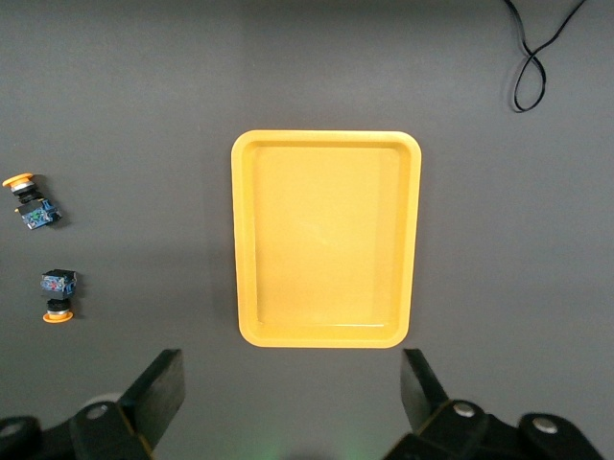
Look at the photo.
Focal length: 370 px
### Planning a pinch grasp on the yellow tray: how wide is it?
266 millimetres

